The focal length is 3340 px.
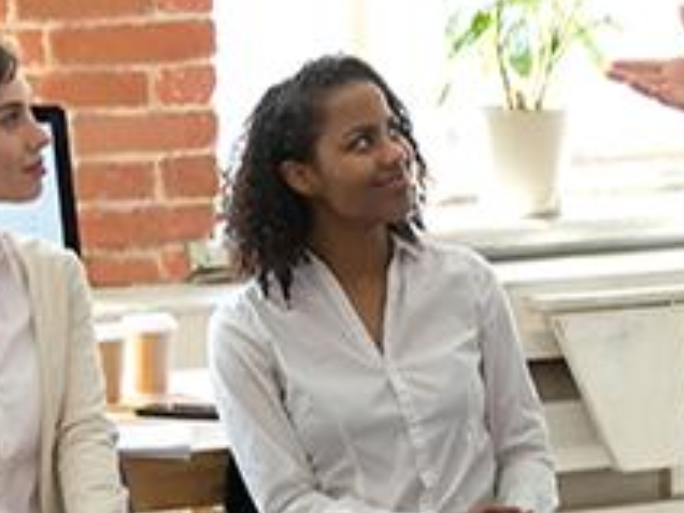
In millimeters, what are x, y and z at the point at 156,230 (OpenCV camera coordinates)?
(-298, -42, 5395)

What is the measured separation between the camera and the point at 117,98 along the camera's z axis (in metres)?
5.31

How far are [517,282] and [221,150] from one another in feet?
1.82

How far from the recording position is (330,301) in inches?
163

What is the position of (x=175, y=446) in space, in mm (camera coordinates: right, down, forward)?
(-207, 238, 4196)

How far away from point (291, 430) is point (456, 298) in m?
0.27

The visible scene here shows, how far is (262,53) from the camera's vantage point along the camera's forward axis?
5.86 meters

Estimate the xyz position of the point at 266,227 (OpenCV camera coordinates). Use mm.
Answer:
(-94, -36, 4165)

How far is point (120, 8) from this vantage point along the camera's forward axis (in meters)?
5.30

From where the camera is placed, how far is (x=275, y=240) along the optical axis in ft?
13.6

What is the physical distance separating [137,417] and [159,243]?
975 millimetres

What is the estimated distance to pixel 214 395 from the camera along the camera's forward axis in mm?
4251

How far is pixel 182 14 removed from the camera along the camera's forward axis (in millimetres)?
5362

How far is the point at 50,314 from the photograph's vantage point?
3.98 m

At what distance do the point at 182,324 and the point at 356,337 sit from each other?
3.74 ft

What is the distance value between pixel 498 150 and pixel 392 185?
1776 mm

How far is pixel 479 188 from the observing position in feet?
19.7
